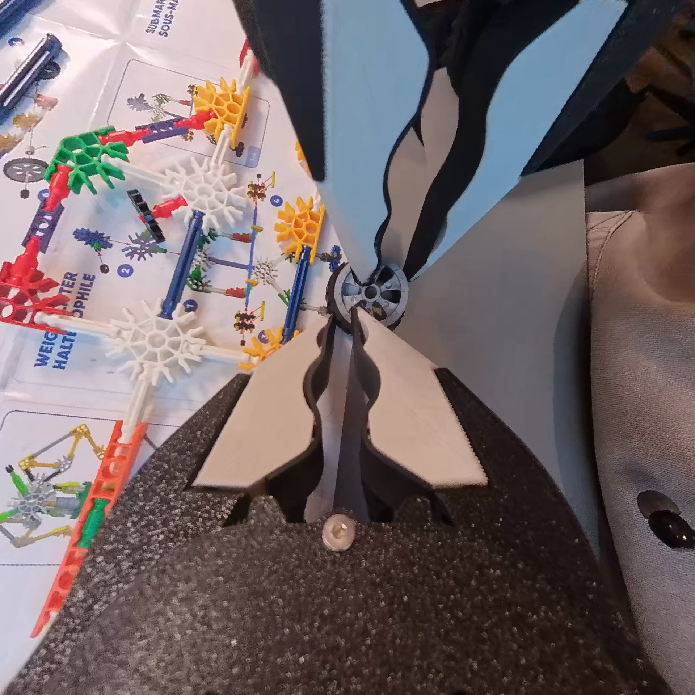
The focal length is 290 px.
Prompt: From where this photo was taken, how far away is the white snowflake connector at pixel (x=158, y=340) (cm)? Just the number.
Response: 12.9

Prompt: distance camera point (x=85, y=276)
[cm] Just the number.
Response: 13.5

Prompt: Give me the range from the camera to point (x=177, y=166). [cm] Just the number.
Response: 14.0

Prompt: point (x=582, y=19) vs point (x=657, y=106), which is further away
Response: point (x=657, y=106)

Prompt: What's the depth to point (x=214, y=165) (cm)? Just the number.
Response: 14.5

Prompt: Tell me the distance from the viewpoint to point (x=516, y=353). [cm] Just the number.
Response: 17.7

